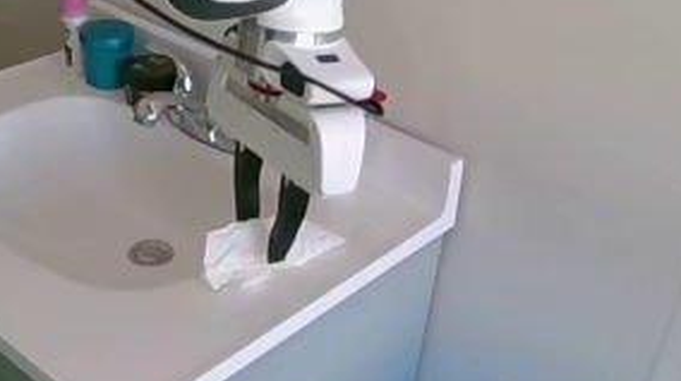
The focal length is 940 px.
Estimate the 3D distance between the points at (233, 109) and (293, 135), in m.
0.10
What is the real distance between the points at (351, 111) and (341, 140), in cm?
2.5
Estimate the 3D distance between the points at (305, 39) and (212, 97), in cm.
16.2
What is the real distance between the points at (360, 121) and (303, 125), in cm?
4.9
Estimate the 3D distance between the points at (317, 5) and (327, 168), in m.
0.13
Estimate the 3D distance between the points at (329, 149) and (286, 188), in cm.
8.3
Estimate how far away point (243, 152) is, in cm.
88.1
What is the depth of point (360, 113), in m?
0.77
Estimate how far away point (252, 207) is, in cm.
91.1
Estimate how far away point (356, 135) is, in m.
0.77
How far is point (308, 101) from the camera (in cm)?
74.3
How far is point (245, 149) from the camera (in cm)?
87.7
